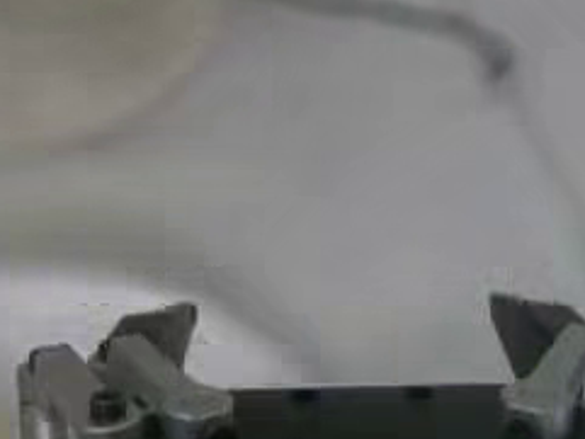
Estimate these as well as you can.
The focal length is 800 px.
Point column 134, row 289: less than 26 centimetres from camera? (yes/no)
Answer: No
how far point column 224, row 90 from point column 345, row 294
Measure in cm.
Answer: 14.2 centimetres
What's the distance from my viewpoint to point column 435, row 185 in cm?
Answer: 47.6 centimetres
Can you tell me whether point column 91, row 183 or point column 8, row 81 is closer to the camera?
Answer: Point column 8, row 81
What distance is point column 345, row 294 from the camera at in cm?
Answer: 42.4 centimetres
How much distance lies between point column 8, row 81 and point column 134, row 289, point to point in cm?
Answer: 10.7 centimetres
